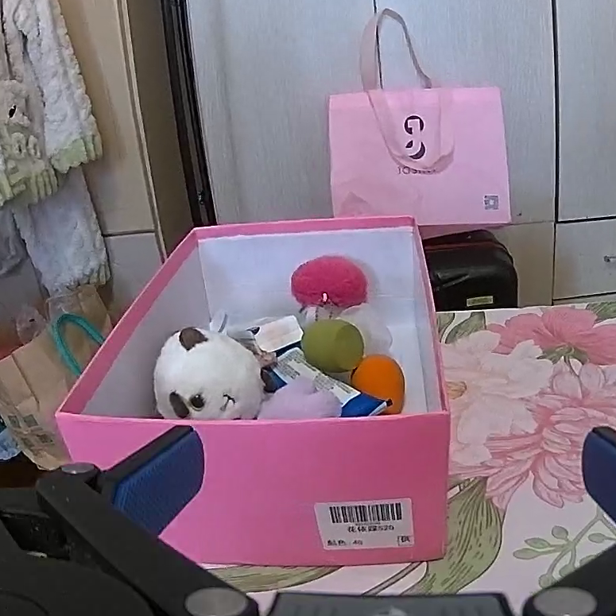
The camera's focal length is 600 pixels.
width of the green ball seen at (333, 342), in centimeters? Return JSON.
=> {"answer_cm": 4.6}
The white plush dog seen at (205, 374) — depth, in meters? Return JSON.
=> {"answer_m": 0.356}
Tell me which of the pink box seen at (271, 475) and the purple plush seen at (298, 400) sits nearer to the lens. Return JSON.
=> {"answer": "pink box"}
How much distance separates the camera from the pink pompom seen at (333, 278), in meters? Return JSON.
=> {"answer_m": 0.496}
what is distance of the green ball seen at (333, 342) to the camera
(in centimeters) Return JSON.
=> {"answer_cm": 42.8}
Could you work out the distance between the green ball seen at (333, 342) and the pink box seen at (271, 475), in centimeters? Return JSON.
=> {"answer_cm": 16.0}
